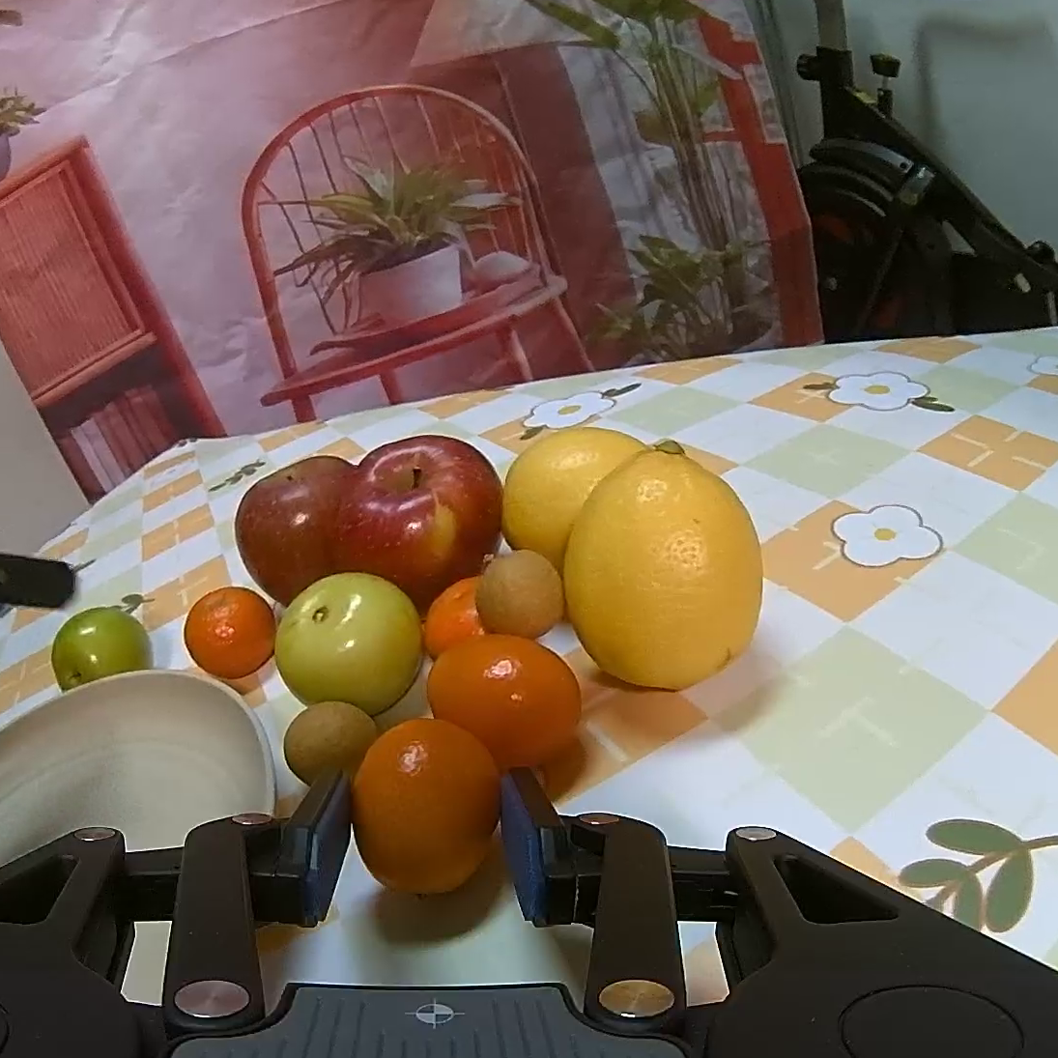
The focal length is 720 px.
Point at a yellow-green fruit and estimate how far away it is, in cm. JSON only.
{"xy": [665, 577], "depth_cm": 16.6}
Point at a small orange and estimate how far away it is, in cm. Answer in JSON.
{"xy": [509, 691], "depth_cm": 17.5}
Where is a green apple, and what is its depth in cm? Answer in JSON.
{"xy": [349, 638], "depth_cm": 21.2}
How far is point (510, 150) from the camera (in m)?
0.82
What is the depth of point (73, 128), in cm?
64.8
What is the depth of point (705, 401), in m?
0.35
